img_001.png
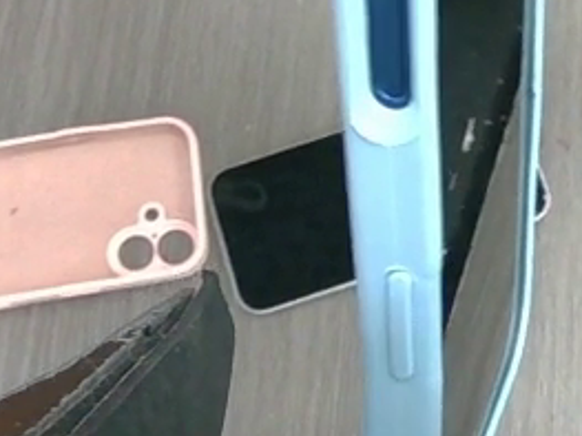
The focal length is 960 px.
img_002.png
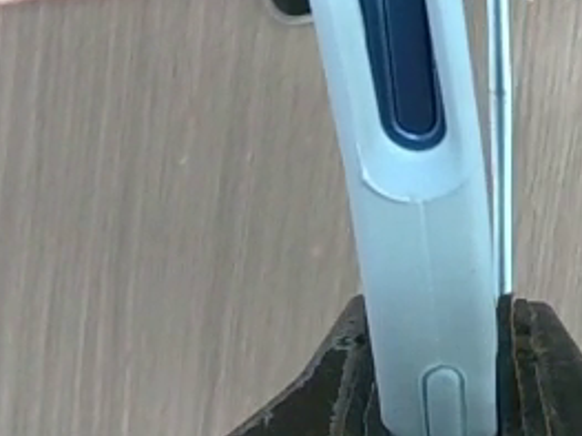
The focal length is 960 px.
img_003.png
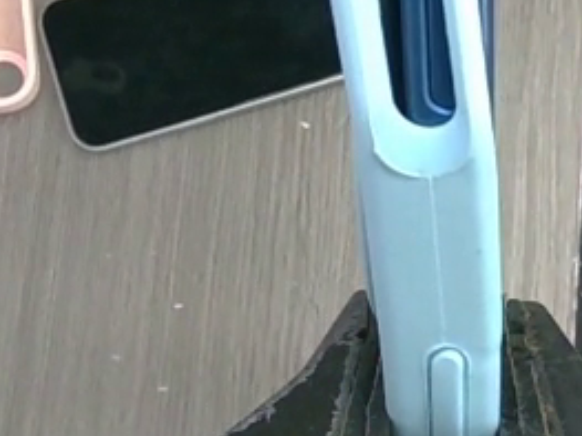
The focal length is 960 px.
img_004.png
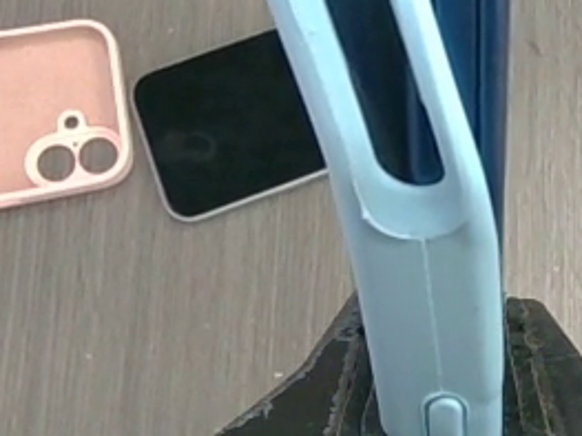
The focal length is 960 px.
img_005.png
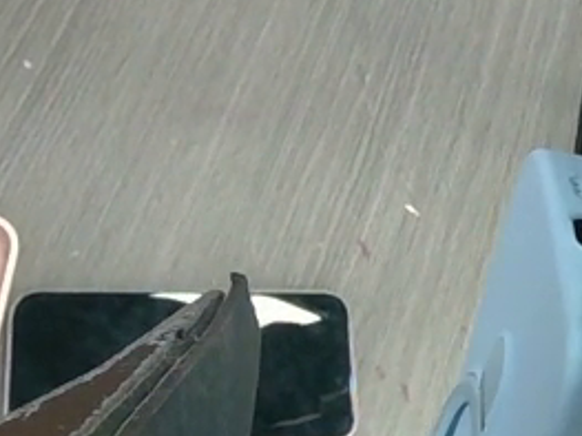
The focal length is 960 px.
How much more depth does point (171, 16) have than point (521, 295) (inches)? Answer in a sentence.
Along the optical axis, point (171, 16) lies beyond point (521, 295) by 12.5 in.
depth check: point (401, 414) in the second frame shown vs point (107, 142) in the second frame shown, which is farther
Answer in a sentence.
Of point (401, 414) in the second frame shown and point (107, 142) in the second frame shown, the camera is farther from point (107, 142) in the second frame shown.
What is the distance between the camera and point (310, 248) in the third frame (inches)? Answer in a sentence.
The distance between the lens and point (310, 248) in the third frame is 16.7 in.
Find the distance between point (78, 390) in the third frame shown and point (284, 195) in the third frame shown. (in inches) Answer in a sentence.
The real-world distance between point (78, 390) in the third frame shown and point (284, 195) in the third frame shown is approximately 4.6 in.
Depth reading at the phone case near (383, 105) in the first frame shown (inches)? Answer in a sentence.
The distance between the lens and the phone case near (383, 105) in the first frame shown is 4.5 in.
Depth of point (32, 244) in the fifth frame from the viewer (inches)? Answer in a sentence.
The camera is separated from point (32, 244) in the fifth frame by 17.3 in.
